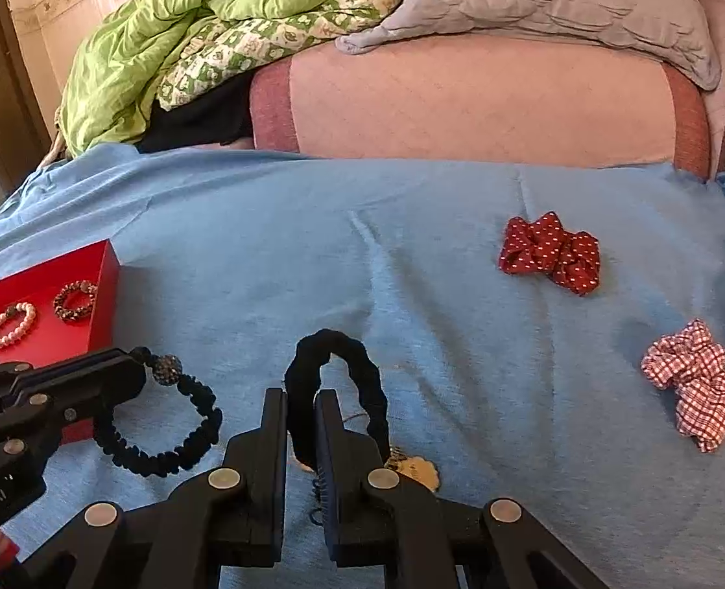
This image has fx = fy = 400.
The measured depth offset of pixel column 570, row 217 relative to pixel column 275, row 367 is 126 millimeters.
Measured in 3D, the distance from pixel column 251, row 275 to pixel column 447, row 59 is 433 millimeters.
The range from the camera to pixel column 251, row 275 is 347 millimeters.
